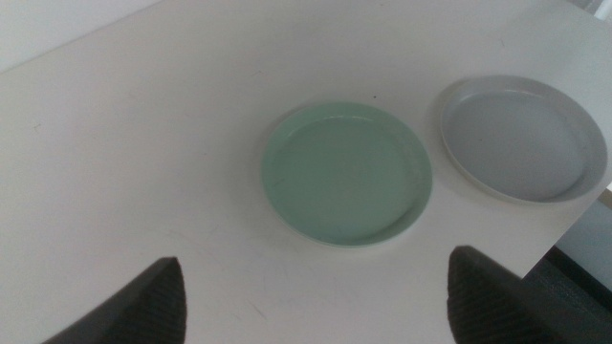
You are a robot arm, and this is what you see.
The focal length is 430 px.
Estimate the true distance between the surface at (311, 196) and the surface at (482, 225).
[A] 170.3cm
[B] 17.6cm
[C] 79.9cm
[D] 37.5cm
[B]
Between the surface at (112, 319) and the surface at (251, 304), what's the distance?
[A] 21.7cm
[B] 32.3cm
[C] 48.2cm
[B]
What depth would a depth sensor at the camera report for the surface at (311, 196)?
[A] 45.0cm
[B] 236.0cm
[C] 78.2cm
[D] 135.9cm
[A]
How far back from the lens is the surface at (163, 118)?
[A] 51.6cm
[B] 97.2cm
[A]
